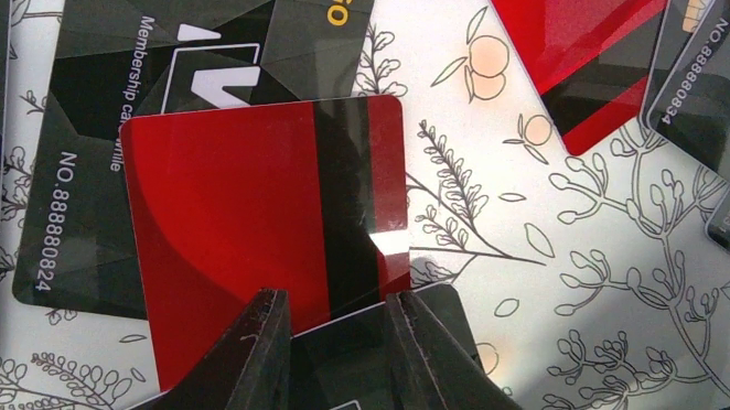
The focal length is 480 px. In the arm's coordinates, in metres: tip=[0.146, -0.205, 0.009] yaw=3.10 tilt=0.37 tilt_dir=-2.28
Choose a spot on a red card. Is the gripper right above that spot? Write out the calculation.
Red card: pixel (270, 213)
Going straight down, the gripper lands at: (334, 305)
Error right in the picture: about -0.012 m
Error up in the picture: about 0.022 m
Picture right, in the arm's axes = (cos(yaw), sin(yaw)) = (cos(3.10), sin(3.10)) = (-0.999, 0.042)
Picture up, in the arm's axes = (-sin(yaw), cos(yaw)) = (-0.042, -0.999)
Move = error right * picture right + error up * picture up = -0.012 * (-0.999, 0.042) + 0.022 * (-0.042, -0.999) = (0.011, -0.022) m
Goal = tip + move = (0.146, -0.205) + (0.011, -0.022) = (0.157, -0.227) m
Distance to move = sqrt(0.011^2 + (-0.022)^2) = 0.025 m
Lined up (within 0.02 m)? 0.025 >= 0.02, so no
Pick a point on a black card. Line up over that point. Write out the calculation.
Black card: pixel (193, 3)
Going straight down, the gripper lands at: (334, 305)
Error right in the picture: about -0.025 m
Error up in the picture: about 0.061 m
Picture right, in the arm's axes = (cos(yaw), sin(yaw)) = (cos(3.10), sin(3.10)) = (-0.999, 0.042)
Picture up, in the arm's axes = (-sin(yaw), cos(yaw)) = (-0.042, -0.999)
Move = error right * picture right + error up * picture up = -0.025 * (-0.999, 0.042) + 0.061 * (-0.042, -0.999) = (0.022, -0.062) m
Goal = tip + move = (0.146, -0.205) + (0.022, -0.062) = (0.168, -0.267) m
Distance to move = sqrt(0.022^2 + (-0.062)^2) = 0.066 m
Lined up before the move (within 0.02 m)? 0.066 >= 0.02, so no
